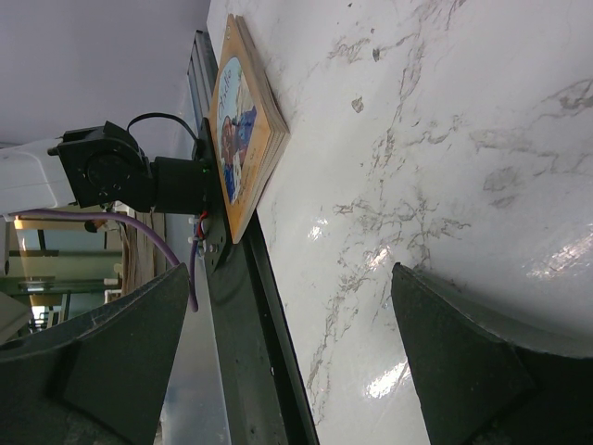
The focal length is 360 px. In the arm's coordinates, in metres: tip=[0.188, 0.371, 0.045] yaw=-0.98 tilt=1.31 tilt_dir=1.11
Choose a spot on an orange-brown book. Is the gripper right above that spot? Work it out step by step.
Orange-brown book: pixel (247, 125)
Going straight down, the gripper lands at: (374, 272)
Offset right in the image ≈ -0.143 m
Offset up in the image ≈ 0.124 m
Image right, in the arm's axes = (cos(yaw), sin(yaw)) = (cos(-0.98), sin(-0.98)) = (0.557, -0.830)
Image up, in the arm's axes = (-sin(yaw), cos(yaw)) = (0.830, 0.557)
Move = offset right × image right + offset up × image up = -0.143 × (0.557, -0.830) + 0.124 × (0.830, 0.557) = (0.023, 0.188) m
Goal = tip + move = (0.188, 0.371) + (0.023, 0.188) = (0.211, 0.559) m
Length of the move = √(0.023² + 0.188²) = 0.189 m
Lined up (within 0.02 m)? 0.189 ≥ 0.02, so no
